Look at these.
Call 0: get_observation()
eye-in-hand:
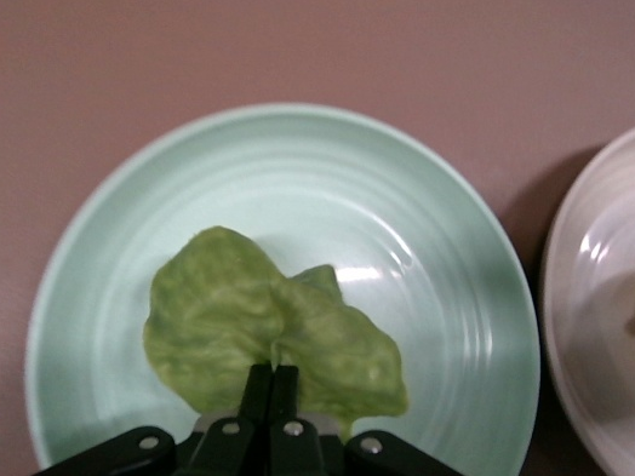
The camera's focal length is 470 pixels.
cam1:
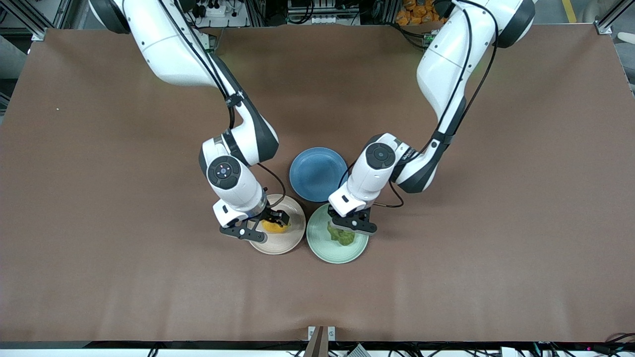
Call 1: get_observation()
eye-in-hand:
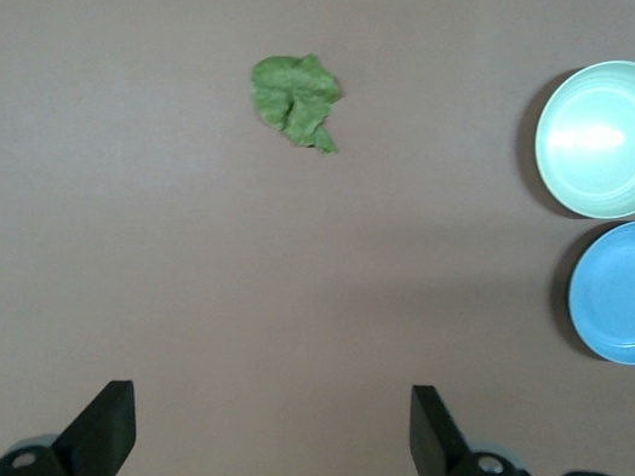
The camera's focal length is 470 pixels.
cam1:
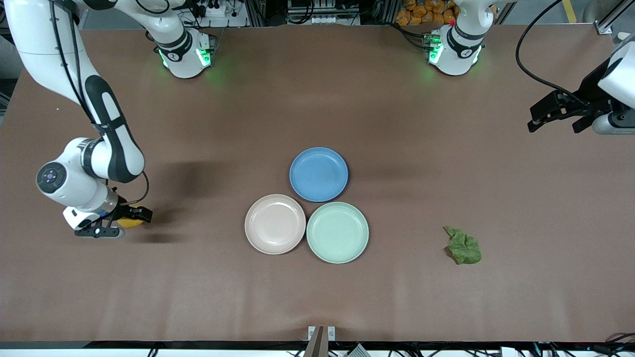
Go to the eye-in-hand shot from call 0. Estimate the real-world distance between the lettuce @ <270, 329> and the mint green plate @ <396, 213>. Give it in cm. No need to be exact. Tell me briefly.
The straight-line distance between the lettuce @ <270, 329> and the mint green plate @ <396, 213> is 8 cm.
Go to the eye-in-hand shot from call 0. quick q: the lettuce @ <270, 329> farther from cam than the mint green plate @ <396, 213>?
Nope
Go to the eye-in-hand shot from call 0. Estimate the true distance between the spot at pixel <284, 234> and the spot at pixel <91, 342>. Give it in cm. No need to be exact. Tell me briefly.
distance from the spot at pixel <284, 234> to the spot at pixel <91, 342> is roughly 9 cm
